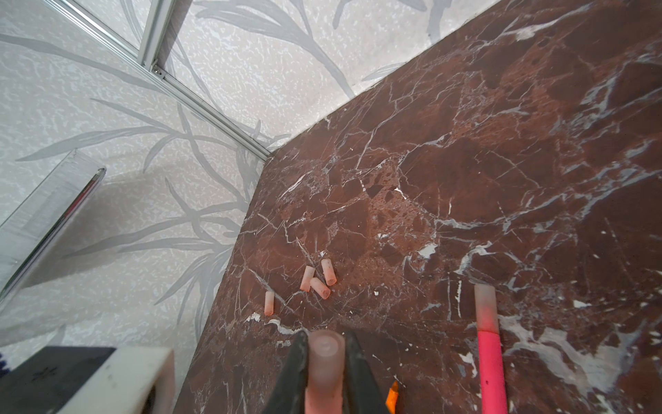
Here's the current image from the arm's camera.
the spot at column 183, row 258 range from camera (cm): 63
distance the spot at column 576, row 196 to the spot at column 105, row 189 (cm): 80
estimated depth of the spot at column 465, row 308 (cm): 22
estimated depth of the spot at column 263, row 325 (cm): 42
viewer distance to the spot at column 105, row 189 (cm): 54
more distant: the spot at column 101, row 29 or the spot at column 576, row 196: spot at column 101, row 29
measured depth of the spot at column 547, row 244 (cm): 20
estimated 3D distance, the spot at column 263, row 325 to the spot at column 465, row 308 (cm): 33
